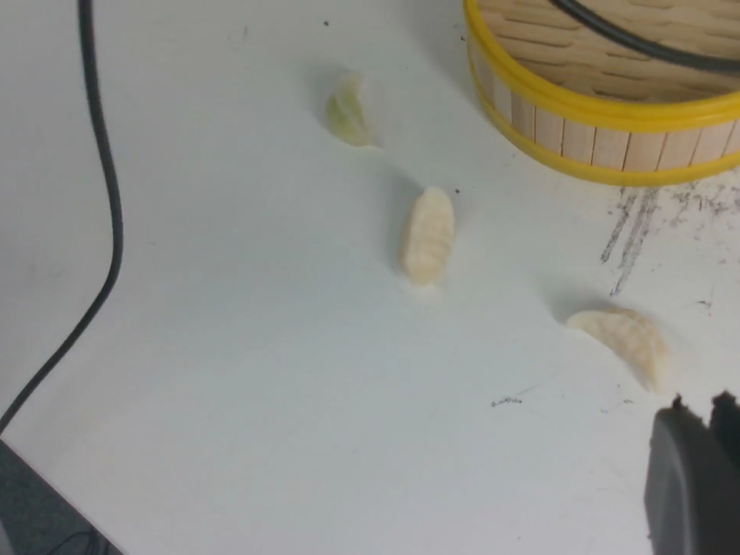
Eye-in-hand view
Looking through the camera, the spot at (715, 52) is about 15.9 inches away.
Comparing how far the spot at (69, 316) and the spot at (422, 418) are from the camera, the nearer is the spot at (422, 418).
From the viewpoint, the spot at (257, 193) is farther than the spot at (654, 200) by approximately 2.6 inches.
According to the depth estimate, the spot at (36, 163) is 20.8 inches from the camera.
